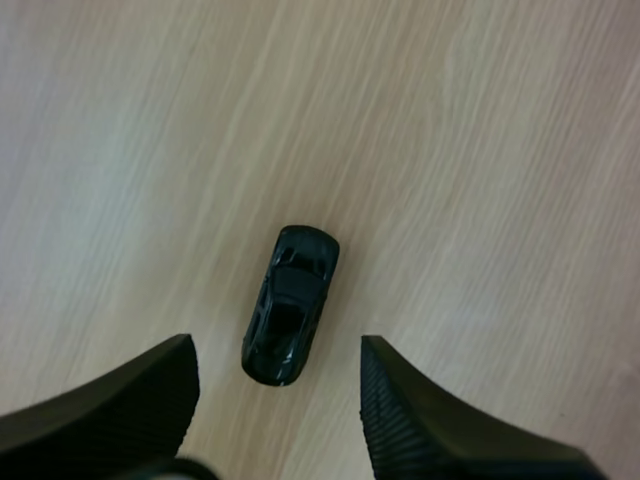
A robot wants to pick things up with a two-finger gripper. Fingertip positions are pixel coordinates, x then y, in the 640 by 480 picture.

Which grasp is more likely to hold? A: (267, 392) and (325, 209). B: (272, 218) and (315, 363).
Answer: A

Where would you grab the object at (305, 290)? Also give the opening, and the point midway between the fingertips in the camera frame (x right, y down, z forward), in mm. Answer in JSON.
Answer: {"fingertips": [[236, 283], [344, 318]], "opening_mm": 50, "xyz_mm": [-14, 25, 173]}

